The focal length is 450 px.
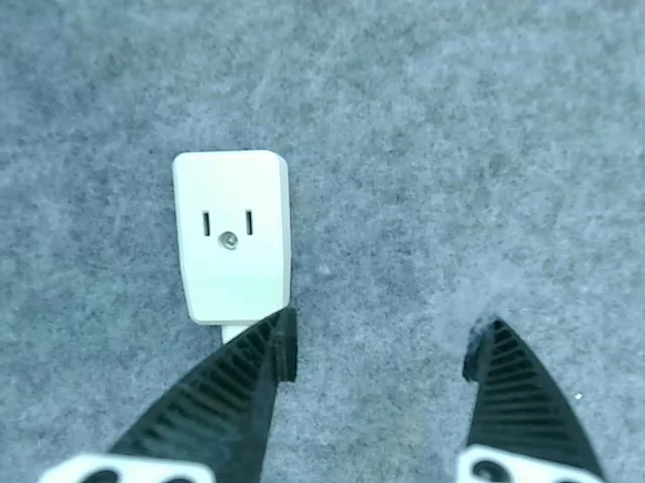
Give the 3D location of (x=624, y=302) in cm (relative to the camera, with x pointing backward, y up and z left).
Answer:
(-14.3, -1.9, -9.1)

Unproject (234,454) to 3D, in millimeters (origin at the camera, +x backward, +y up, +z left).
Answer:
(-79, -37, 17)

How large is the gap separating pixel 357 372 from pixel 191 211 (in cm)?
7.3

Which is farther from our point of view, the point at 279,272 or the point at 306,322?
the point at 306,322

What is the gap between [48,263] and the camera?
147mm

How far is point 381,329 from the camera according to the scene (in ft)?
0.48

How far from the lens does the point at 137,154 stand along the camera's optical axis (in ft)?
0.47

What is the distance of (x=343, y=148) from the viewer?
14.0 cm

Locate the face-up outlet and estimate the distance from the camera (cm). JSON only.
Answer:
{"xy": [230, 236], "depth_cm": 12.7}

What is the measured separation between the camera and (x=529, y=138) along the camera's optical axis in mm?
138

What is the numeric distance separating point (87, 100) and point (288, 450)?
0.13 metres

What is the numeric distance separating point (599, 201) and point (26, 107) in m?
0.18

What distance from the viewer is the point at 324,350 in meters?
0.15

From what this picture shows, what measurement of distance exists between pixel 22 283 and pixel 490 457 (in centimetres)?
14.8

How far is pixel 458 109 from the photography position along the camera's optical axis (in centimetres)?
13.8

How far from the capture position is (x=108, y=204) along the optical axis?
14.5cm
